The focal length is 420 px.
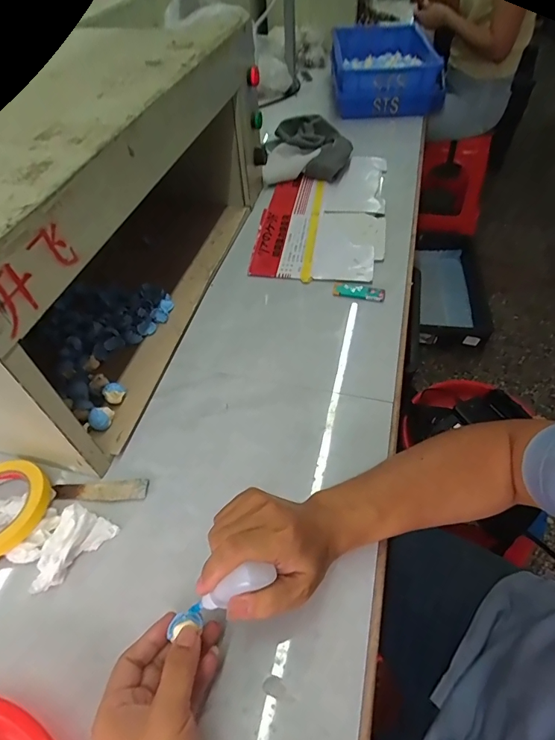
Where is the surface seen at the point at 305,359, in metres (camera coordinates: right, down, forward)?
(0.038, -0.014, 0.570)

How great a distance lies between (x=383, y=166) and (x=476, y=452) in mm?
682

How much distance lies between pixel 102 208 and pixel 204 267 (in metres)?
0.288

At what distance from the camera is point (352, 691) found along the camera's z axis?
350 millimetres

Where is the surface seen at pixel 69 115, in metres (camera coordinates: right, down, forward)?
(-0.214, -0.262, 0.429)

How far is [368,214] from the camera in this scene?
0.759m

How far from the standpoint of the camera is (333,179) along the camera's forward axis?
0.839 m

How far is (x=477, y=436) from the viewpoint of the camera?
1.403 feet

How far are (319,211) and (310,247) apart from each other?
0.105m

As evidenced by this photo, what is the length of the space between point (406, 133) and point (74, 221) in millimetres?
774

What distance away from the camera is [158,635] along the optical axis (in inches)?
13.68

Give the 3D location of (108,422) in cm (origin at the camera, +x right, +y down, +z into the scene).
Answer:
(-20.4, 6.4, 50.4)

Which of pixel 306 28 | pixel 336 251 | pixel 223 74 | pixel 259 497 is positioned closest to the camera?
pixel 259 497

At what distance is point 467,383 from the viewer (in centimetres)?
81.5

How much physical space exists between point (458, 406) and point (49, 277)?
74.0cm

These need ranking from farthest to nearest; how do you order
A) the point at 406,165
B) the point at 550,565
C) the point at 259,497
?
1. the point at 550,565
2. the point at 406,165
3. the point at 259,497

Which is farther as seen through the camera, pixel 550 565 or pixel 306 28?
pixel 306 28

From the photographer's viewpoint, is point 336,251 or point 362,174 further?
point 362,174

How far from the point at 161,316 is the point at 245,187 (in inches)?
12.72

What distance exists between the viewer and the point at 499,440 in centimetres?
42.3

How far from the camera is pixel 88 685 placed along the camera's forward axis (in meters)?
0.363

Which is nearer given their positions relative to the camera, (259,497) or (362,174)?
(259,497)

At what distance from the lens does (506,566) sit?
1.934 ft
